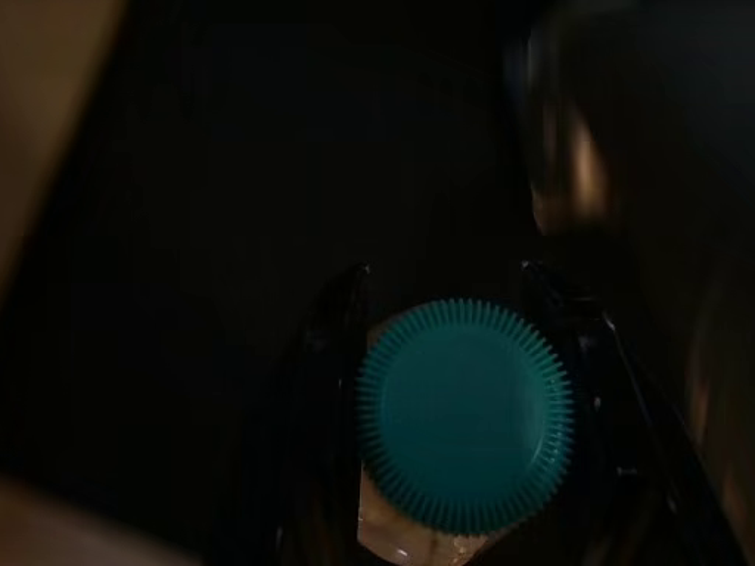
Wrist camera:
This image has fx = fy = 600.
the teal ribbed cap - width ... 27 mm.
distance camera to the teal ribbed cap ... 76 mm.
